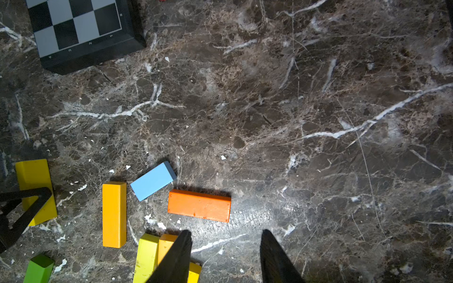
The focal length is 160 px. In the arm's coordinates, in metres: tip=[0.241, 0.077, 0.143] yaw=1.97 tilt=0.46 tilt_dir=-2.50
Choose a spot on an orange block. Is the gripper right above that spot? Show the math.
Orange block: pixel (202, 205)
Going straight down, the gripper lands at: (236, 180)
Error right in the image: about -0.046 m
Error up in the image: about -0.030 m
Image right, in the arm's axes = (cos(yaw), sin(yaw)) = (cos(1.97), sin(1.97)) = (-0.389, 0.921)
Image up, in the arm's axes = (-sin(yaw), cos(yaw)) = (-0.921, -0.389)
Move = error right * image right + error up * image up = -0.046 * (-0.389, 0.921) + (-0.030) * (-0.921, -0.389) = (0.046, -0.031) m
Target = tip + move = (0.241, 0.077) + (0.046, -0.031) = (0.287, 0.046) m
Distance to move = sqrt(0.046^2 + (-0.031)^2) = 0.055 m
Lined up (within 0.02 m)? 0.055 >= 0.02, so no
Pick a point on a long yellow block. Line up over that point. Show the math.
Long yellow block: pixel (114, 189)
Going straight down, the gripper lands at: (236, 180)
Error right in the image: about -0.177 m
Error up in the image: about -0.014 m
Image right, in the arm's axes = (cos(yaw), sin(yaw)) = (cos(1.97), sin(1.97)) = (-0.389, 0.921)
Image up, in the arm's axes = (-sin(yaw), cos(yaw)) = (-0.921, -0.389)
Move = error right * image right + error up * image up = -0.177 * (-0.389, 0.921) + (-0.014) * (-0.921, -0.389) = (0.082, -0.158) m
Target = tip + move = (0.241, 0.077) + (0.082, -0.158) = (0.323, -0.081) m
Distance to move = sqrt(0.082^2 + (-0.158)^2) = 0.178 m
Lined up to begin with (within 0.02 m)? 0.178 >= 0.02, so no
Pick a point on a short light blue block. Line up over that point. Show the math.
Short light blue block: pixel (161, 176)
Going straight down, the gripper lands at: (236, 180)
Error right in the image: about -0.105 m
Error up in the image: about 0.006 m
Image right, in the arm's axes = (cos(yaw), sin(yaw)) = (cos(1.97), sin(1.97)) = (-0.389, 0.921)
Image up, in the arm's axes = (-sin(yaw), cos(yaw)) = (-0.921, -0.389)
Move = error right * image right + error up * image up = -0.105 * (-0.389, 0.921) + 0.006 * (-0.921, -0.389) = (0.035, -0.099) m
Target = tip + move = (0.241, 0.077) + (0.035, -0.099) = (0.276, -0.022) m
Distance to move = sqrt(0.035^2 + (-0.099)^2) = 0.105 m
Lined up to begin with (within 0.02 m)? 0.105 >= 0.02, so no
